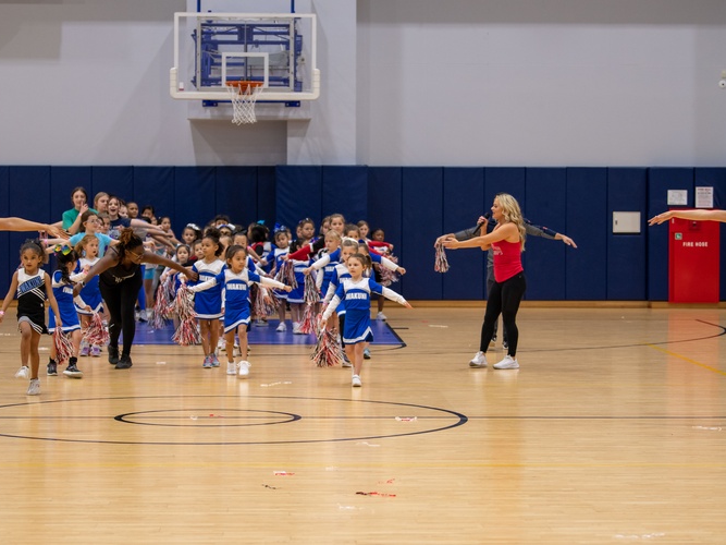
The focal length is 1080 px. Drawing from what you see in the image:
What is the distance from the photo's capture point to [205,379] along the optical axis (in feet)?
39.7

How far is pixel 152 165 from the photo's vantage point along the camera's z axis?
22.7 meters

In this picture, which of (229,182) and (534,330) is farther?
(229,182)

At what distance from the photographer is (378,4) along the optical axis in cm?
2300

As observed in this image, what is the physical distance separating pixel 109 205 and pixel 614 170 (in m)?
11.3

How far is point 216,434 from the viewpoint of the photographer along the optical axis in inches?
347

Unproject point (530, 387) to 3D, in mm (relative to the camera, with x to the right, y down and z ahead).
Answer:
(1809, 1240, 11672)

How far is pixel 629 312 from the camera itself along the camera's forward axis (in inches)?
878

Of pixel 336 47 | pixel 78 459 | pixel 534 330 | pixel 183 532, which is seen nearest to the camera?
pixel 183 532

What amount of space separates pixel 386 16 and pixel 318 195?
4.28 metres

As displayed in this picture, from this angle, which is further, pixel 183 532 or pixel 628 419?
pixel 628 419

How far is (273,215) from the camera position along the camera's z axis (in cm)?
2284

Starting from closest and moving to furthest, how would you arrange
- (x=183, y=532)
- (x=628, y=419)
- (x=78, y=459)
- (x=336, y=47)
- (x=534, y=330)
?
(x=183, y=532), (x=78, y=459), (x=628, y=419), (x=534, y=330), (x=336, y=47)

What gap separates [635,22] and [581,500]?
60.5 feet

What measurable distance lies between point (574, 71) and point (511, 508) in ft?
59.0

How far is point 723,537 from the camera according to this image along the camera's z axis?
5923 millimetres

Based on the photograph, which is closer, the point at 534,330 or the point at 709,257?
the point at 534,330

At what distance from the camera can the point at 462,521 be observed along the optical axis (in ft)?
20.4

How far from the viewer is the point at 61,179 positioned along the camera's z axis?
22.3 meters

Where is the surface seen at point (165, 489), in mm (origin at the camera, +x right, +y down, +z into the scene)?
(-1269, 1399, 6946)

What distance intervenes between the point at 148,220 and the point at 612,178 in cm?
973

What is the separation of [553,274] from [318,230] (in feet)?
16.7

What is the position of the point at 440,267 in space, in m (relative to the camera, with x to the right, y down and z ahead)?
(1.06, -0.07, 14.86)
